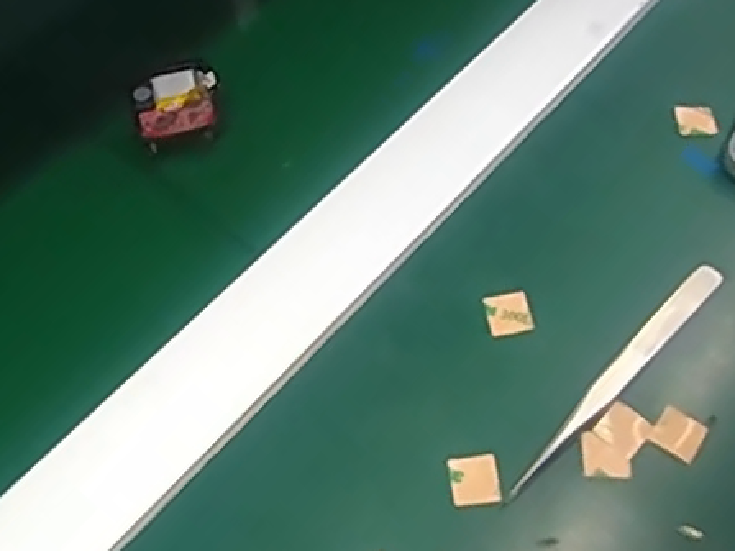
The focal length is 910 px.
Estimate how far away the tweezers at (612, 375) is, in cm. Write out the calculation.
Edges: (714, 268), (506, 498)
Real size across the view ≈ 10.6 cm
Size in pixels = √((714 - 506)² + (498 - 268)²) = 310 px
Distance = focal length × real size / size in pixels = 910 × 10.6 / 310 = 31.1 cm
